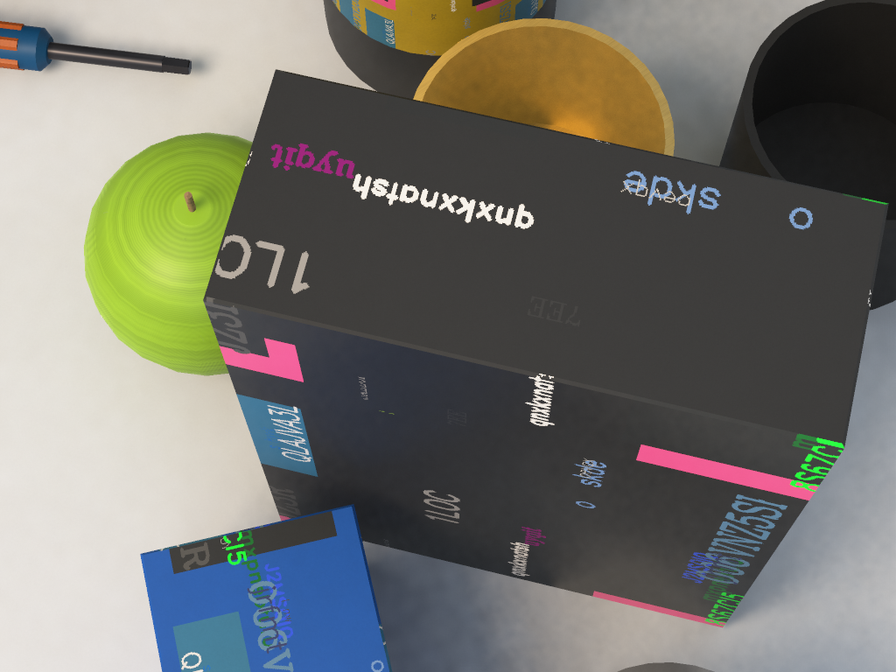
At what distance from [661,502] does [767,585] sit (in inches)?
5.53

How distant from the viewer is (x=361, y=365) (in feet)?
1.501

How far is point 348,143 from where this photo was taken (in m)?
0.454

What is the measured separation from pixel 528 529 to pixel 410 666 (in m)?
0.084

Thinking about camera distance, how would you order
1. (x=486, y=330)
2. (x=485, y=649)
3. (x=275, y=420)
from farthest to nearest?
(x=485, y=649) > (x=275, y=420) > (x=486, y=330)

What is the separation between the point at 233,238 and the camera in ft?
1.462

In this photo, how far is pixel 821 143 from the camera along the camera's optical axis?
0.682 metres

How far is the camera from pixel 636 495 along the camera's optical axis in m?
0.504

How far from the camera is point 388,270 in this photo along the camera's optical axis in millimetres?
443

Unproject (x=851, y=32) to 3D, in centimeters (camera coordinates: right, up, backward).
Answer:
(13.9, 10.5, -63.9)

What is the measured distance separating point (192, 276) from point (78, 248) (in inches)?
3.83

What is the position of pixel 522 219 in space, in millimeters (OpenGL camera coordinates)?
(18, 28, -447)

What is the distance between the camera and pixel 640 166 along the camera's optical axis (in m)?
0.452

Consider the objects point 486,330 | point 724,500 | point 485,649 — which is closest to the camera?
point 486,330

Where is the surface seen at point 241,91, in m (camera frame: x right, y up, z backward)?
(-0.078, 0.092, -0.695)

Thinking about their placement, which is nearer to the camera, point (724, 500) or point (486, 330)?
point (486, 330)

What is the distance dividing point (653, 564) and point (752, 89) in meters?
0.161

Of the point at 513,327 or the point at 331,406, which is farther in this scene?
the point at 331,406

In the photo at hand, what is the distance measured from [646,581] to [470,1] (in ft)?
0.660

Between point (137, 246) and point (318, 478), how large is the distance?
0.098 m

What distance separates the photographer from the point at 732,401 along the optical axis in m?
0.431

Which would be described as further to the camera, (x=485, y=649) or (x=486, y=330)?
(x=485, y=649)

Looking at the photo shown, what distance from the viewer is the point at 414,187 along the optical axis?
450mm
